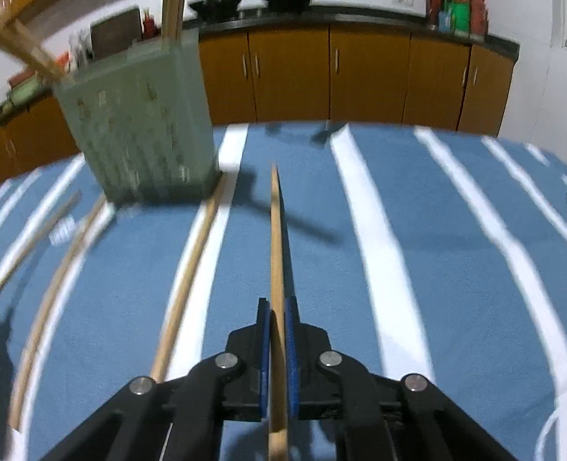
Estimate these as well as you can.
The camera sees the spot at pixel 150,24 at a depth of 1.28 m.
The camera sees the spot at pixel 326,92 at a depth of 1.26 m.
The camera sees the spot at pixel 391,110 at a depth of 1.32 m.
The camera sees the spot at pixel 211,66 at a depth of 1.14 m.
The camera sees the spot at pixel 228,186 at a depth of 0.26 m.
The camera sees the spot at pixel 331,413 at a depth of 0.06 m.
